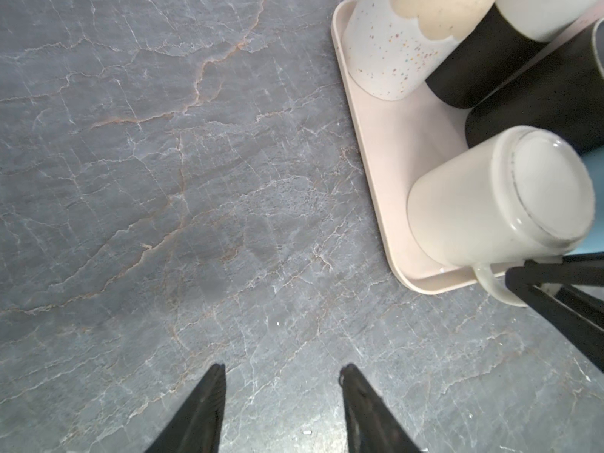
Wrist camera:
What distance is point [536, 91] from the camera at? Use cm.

It's about 21.6 cm away.

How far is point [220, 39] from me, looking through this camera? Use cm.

The camera is 22.0 cm from point [220, 39].

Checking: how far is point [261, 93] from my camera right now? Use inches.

8.7 in, roughly.

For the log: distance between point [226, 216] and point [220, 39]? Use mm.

149 mm or so.

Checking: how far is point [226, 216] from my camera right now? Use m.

It's roughly 0.192 m from the lens.

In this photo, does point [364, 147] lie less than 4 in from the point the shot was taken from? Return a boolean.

false

